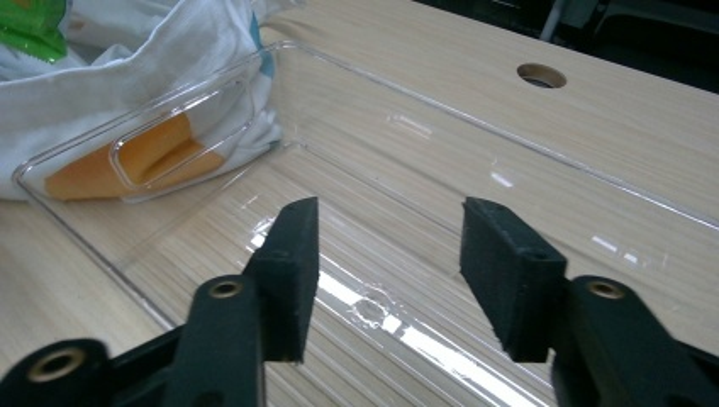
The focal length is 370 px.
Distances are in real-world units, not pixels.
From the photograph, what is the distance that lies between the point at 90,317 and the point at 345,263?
13.3cm

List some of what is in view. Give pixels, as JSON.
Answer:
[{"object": "clear plastic bin", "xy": [475, 119]}]

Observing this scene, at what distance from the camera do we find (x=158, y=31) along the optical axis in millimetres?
170

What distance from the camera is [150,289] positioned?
19.6 cm

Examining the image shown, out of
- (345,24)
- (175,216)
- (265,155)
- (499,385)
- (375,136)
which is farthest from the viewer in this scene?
(345,24)

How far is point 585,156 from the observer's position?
0.29 metres

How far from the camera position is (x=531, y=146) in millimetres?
295

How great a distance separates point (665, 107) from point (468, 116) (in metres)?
0.20

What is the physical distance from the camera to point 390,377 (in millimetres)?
173

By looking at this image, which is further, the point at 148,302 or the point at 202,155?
the point at 202,155

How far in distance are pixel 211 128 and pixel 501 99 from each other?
253 mm

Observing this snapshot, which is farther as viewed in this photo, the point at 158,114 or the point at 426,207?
the point at 426,207

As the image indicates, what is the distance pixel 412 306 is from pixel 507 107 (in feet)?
0.72

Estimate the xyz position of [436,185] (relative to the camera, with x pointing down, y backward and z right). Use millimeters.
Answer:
(-12, -260, 55)

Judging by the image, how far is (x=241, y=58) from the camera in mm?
217

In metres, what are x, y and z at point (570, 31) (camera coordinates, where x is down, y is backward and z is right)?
(-0.657, -1.400, 0.810)

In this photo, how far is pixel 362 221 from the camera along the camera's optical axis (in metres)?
0.23

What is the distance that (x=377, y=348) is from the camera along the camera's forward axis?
0.596 ft
